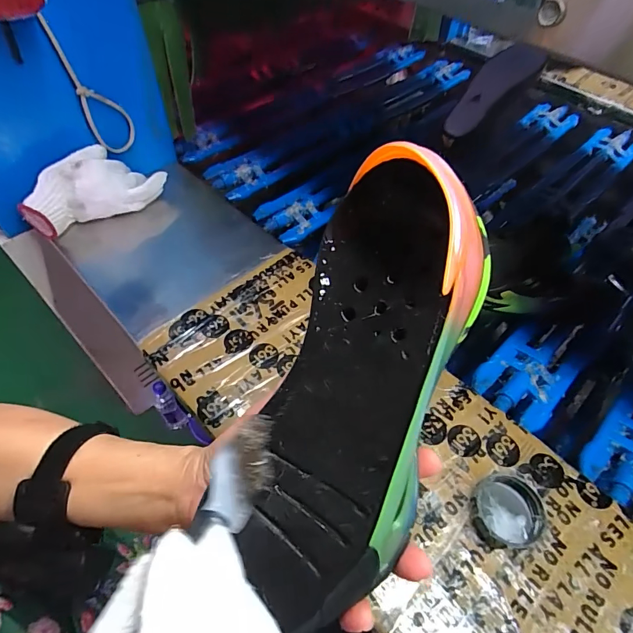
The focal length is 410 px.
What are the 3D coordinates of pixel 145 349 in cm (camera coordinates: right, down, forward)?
(-19.9, 3.8, 47.9)

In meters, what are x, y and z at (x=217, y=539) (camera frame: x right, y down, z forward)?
(-0.044, 0.101, 0.186)

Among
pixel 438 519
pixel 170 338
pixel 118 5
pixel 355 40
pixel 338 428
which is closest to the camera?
pixel 338 428

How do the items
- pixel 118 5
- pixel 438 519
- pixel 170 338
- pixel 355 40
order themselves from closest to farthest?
pixel 438 519, pixel 170 338, pixel 118 5, pixel 355 40

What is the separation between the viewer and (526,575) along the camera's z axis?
0.362 metres

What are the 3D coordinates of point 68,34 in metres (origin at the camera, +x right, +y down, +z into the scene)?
(-0.354, -0.403, 0.589)

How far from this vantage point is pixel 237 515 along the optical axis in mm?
218

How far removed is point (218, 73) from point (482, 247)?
0.989 metres

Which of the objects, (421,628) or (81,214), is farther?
(81,214)

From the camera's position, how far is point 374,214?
22.2 centimetres

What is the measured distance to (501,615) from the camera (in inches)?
13.46

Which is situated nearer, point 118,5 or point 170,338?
point 170,338

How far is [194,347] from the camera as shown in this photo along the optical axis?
0.485 m

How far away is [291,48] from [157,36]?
20.15 inches

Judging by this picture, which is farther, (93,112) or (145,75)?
(145,75)

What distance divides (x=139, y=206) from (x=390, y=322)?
20.70 inches

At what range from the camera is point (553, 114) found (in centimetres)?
89.6

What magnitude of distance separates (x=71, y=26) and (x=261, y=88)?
0.458 metres

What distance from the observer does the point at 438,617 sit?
34.0 centimetres

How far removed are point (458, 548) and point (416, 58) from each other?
112.5cm

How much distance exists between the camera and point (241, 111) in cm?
89.3

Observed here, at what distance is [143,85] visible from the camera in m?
0.661

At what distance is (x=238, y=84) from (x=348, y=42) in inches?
15.29
